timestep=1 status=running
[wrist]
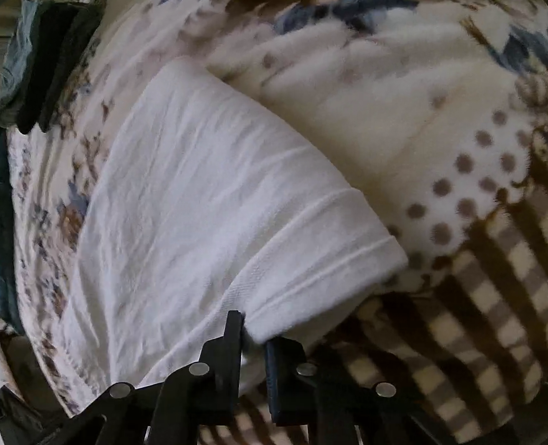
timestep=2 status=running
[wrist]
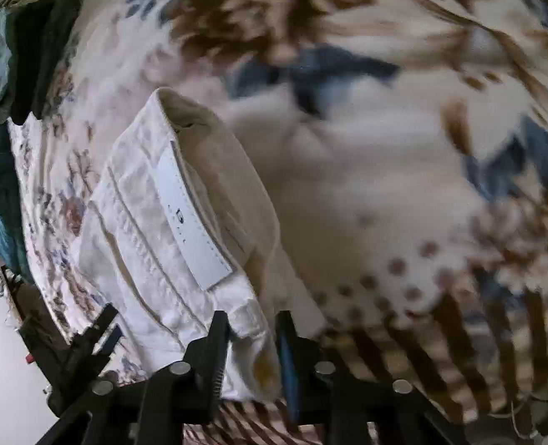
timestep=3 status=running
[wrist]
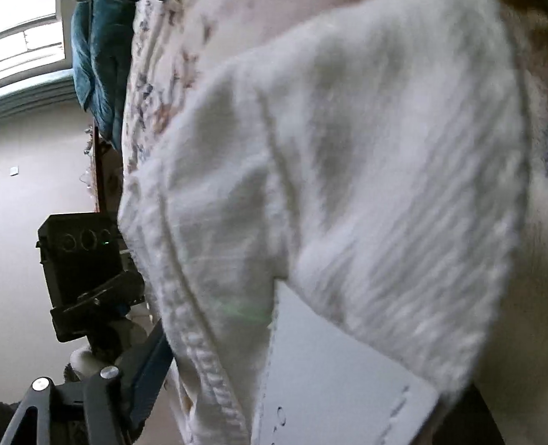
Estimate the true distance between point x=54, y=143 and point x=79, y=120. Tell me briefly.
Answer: Best guess: 33.0 centimetres.
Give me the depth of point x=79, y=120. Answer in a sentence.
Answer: Point x=79, y=120 sits about 173.7 centimetres away.
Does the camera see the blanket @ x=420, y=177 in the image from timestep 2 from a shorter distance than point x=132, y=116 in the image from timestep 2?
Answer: yep
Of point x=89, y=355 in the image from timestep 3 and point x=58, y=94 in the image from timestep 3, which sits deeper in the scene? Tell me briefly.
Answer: Point x=58, y=94 in the image from timestep 3, by depth.
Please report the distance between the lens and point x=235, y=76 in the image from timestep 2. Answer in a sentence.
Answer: The camera is 19.0 centimetres from point x=235, y=76 in the image from timestep 2.
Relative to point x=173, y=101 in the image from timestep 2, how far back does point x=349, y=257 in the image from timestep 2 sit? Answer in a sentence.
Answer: That's about 6.0 centimetres.
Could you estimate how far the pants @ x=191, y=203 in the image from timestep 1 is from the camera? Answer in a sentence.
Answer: It's roughly 16.2 centimetres from the lens.
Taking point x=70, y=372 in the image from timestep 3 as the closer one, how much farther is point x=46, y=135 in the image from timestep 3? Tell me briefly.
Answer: by 133.9 centimetres
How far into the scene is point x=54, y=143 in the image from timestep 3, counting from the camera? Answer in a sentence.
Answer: It's roughly 156.1 centimetres from the lens.
